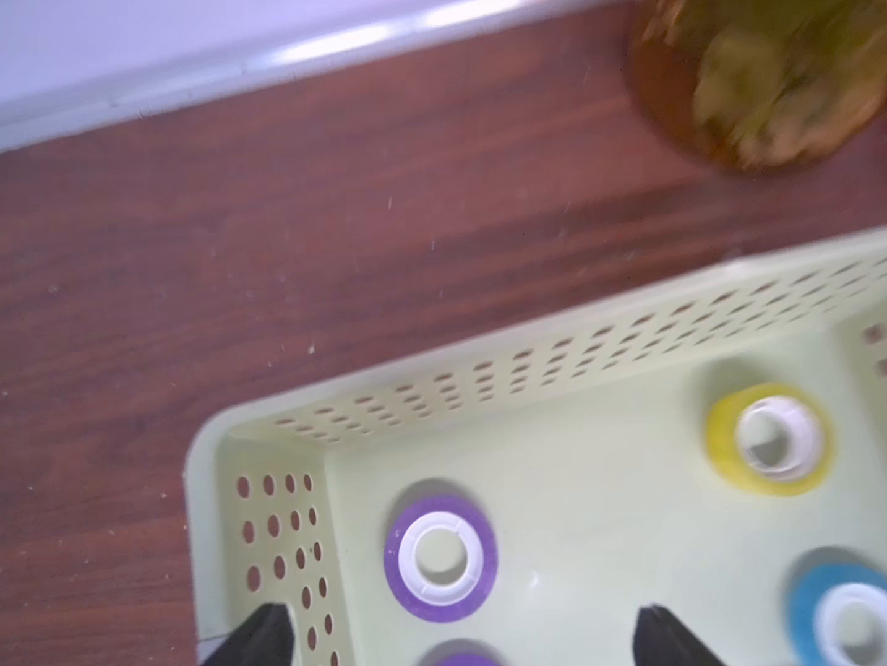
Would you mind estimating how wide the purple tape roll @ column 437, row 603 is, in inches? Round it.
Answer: roughly 2 in
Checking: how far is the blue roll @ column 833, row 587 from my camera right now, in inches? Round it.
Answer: It's 7 in away.
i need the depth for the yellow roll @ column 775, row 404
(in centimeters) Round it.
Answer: Roughly 20 cm from the viewpoint.
